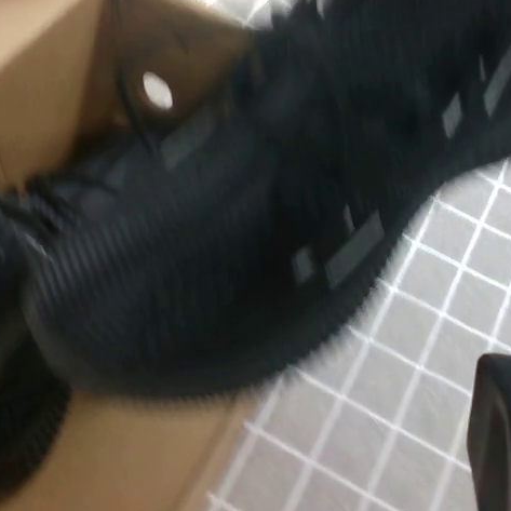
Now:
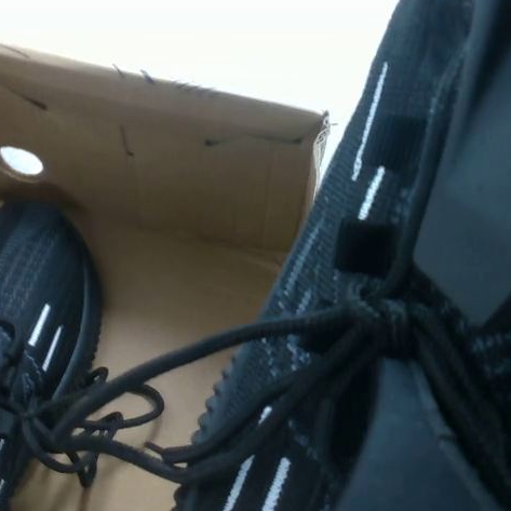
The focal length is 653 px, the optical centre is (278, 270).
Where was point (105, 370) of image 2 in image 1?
hidden
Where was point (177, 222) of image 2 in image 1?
hidden
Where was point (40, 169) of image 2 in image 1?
[170, 104]
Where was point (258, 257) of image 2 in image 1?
hidden
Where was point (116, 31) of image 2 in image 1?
[255, 20]
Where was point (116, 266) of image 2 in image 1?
hidden
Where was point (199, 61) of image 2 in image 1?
hidden
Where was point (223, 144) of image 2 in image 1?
hidden
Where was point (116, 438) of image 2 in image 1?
on the gripper
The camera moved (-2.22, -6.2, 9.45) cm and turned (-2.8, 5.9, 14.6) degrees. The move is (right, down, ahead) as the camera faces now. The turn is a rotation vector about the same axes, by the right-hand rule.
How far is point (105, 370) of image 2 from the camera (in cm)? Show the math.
Same point in image 1: hidden, so can't triangulate
Depth by eye ~ 35.2 cm
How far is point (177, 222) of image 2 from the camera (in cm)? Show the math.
Same point in image 1: hidden, so can't triangulate
Depth by eye ~ 40.0 cm
